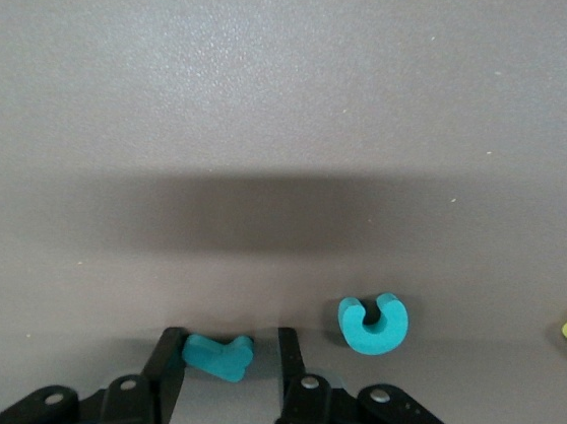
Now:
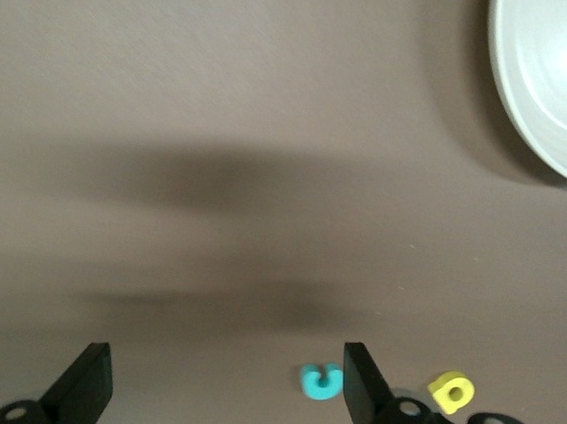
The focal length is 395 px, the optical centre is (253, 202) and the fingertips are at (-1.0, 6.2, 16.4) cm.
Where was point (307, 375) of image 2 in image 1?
[347, 315]
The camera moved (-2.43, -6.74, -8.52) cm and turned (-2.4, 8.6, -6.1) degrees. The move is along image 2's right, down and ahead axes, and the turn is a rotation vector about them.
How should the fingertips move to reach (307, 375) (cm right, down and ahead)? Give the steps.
In image 1: (347, 315)
Lens distortion: small
With the camera's turn undone = (347, 315) rotated by (2.4, -8.6, 6.1) degrees = (274, 301)
Shift in y = 301 - 375 = -74 px
Pixels from centre = 301 - 202 = 99 px
Depth = (focal length * move down - pixels from centre * move ahead) / shift = (395 * (-6.74) - 99 * (-8.52)) / (-74) = (-2662.3 - (-843.48)) / (-74) = -1818.82 / (-74) = 24.6 cm
Right of the camera = (x - centre x) * depth / focal length = (307 - 253) * 24.6 / 395 = 3.4 cm
Down from the camera = (y - centre y) * depth / focal length = (375 - 202) * 24.6 / 395 = 10.8 cm
Offset = (right, down, depth) - fingertips = (3.4, 10.8, 24.6) - (-1.0, 6.2, 16.4) = (4.4, 4.6, 8.2) cm
Would the fingertips close on that exact spot? no
